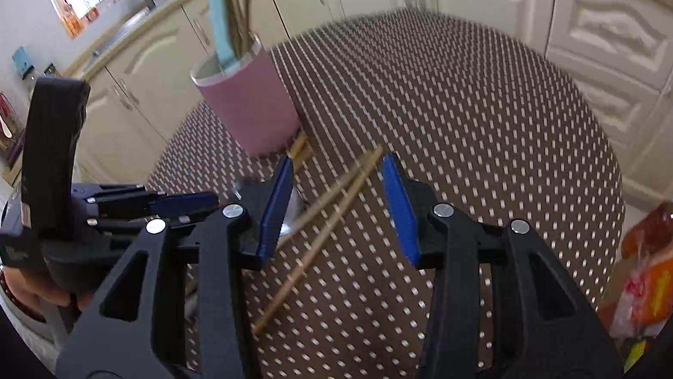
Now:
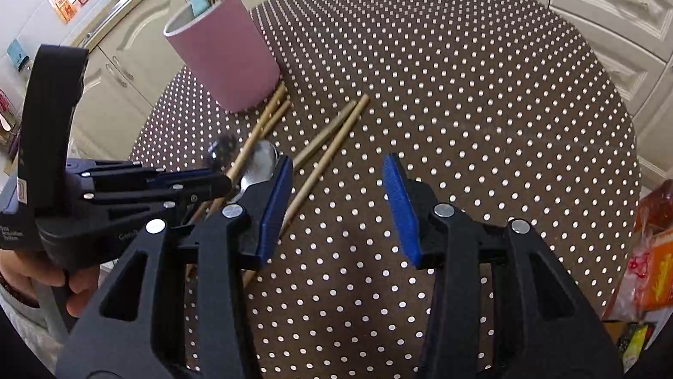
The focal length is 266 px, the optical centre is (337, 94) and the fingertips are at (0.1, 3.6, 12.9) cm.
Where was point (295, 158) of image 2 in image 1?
[317, 201]
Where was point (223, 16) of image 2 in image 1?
[251, 69]
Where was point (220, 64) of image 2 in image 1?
[246, 113]
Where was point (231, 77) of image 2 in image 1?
[253, 122]
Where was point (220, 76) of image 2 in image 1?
[243, 122]
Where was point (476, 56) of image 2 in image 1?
[477, 109]
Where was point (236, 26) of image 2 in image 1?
[263, 78]
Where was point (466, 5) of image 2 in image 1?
[470, 58]
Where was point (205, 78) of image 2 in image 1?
[229, 123]
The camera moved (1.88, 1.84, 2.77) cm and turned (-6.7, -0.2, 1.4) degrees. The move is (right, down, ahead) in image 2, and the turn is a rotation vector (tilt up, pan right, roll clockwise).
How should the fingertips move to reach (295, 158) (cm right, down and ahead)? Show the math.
Same point in image 1: (317, 201)
Lens distortion: small
With the camera's turn undone = (317, 201) rotated by (6.7, 0.2, -1.4) degrees = (321, 167)
Disparity in x = 321 − 295 = 26 px
Pixels from centre = 321 − 337 = -16 px
Depth = (focal length × move right − pixels from centre × move ahead) ÷ disparity = (266 × 1.88 − (-16) × 2.77) ÷ 26 = (500.08 − (-44.32)) ÷ 26 = 544.4 ÷ 26 = 20.9 cm
Right of the camera ≈ -3.4 cm
Down from the camera ≈ 5.2 cm
Offset = (right, down, depth) − fingertips = (-3.4, 5.2, 20.9) − (0.1, 3.6, 12.9) = (-3.5, 1.6, 8.0) cm
Would closing now pinch that exact spot? no
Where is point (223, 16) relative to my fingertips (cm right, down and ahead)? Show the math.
Same point in image 1: (251, 69)
Lens distortion: too large to triangulate
Estimated depth ≈ 19.9 cm
Right of the camera ≈ -9.5 cm
Down from the camera ≈ -6.5 cm
Offset = (right, down, depth) − fingertips = (-9.5, -6.5, 19.9) − (0.1, 3.6, 12.9) = (-9.6, -10.1, 7.0) cm
Would closing now pinch that exact spot? no
